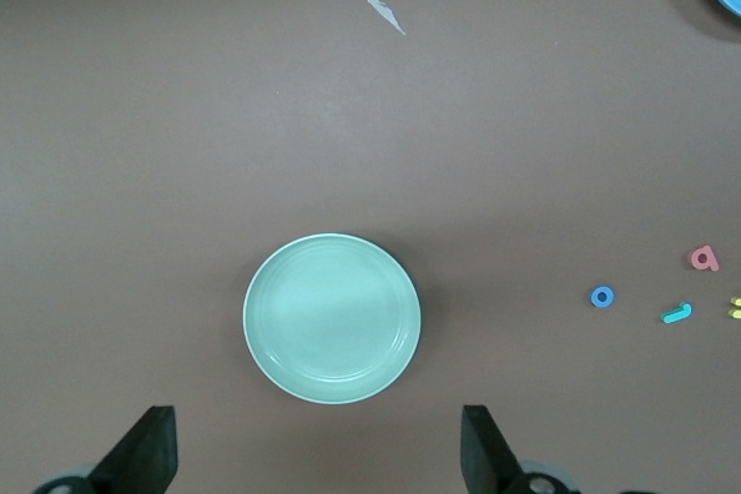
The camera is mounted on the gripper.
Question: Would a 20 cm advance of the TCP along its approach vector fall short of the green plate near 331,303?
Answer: yes

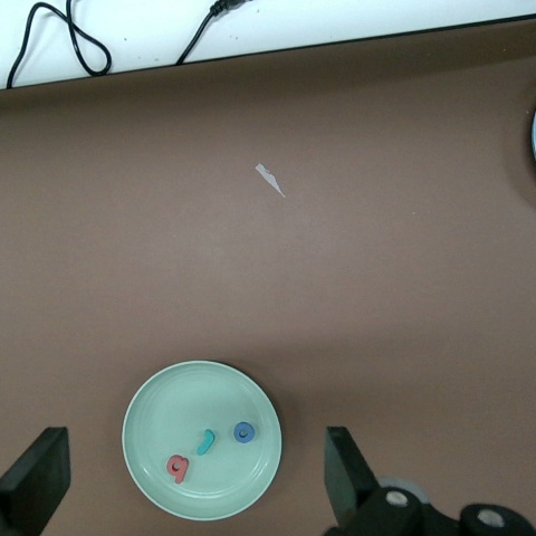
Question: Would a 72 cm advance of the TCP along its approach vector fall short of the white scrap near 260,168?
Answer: no

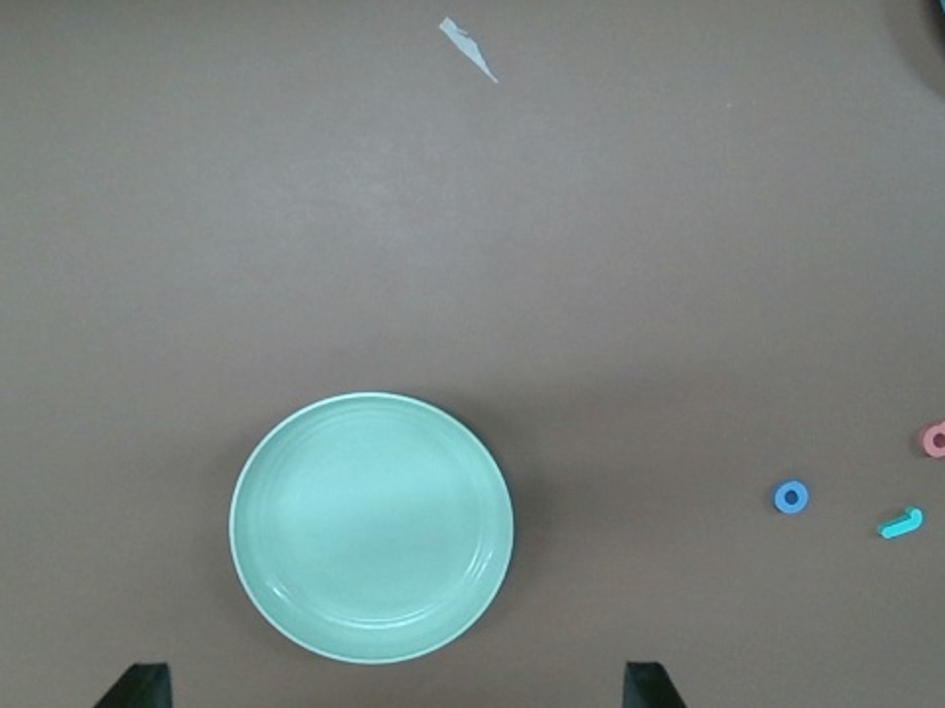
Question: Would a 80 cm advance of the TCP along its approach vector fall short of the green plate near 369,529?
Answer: no

